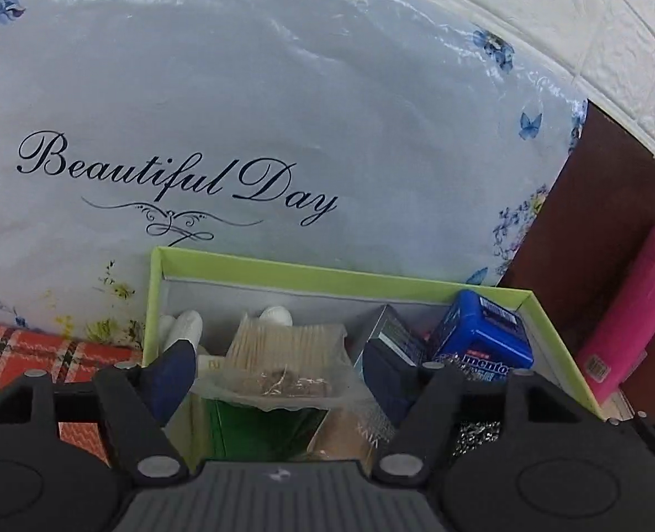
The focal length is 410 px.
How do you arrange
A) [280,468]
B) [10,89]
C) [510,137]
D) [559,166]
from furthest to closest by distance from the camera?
[559,166] > [510,137] > [10,89] > [280,468]

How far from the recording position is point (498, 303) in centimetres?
29.7

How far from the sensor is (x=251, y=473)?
2.34 inches

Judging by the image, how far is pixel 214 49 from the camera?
0.157m

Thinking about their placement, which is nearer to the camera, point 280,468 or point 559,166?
point 280,468

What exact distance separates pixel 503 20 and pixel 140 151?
219mm

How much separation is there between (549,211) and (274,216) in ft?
0.662

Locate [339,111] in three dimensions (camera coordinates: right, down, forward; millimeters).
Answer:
(7, -75, 190)

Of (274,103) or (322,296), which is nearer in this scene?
(274,103)

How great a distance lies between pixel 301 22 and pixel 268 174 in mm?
78

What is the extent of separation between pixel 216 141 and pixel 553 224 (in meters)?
0.247

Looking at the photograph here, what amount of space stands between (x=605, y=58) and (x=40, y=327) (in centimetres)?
45.2

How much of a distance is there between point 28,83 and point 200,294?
0.482 ft

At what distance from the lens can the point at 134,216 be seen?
200 mm

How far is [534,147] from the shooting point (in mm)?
229

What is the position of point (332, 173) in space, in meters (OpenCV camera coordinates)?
(0.003, -0.048, 0.211)

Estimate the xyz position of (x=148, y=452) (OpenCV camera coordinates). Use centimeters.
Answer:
(-3.1, 3.4, 6.2)

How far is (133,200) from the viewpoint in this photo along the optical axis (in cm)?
19.4

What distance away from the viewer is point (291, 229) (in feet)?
0.746

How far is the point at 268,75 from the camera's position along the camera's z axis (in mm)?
171

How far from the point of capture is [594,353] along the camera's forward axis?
13.67 inches

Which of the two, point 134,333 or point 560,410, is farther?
point 134,333

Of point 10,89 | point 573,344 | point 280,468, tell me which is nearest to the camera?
point 280,468
